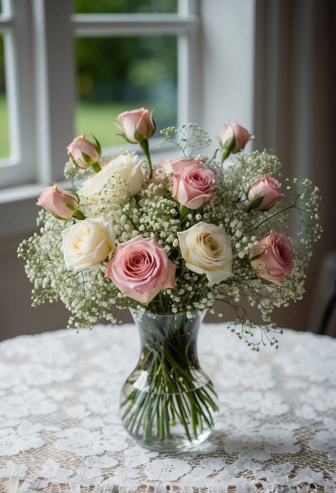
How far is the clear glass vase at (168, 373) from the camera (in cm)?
95.4
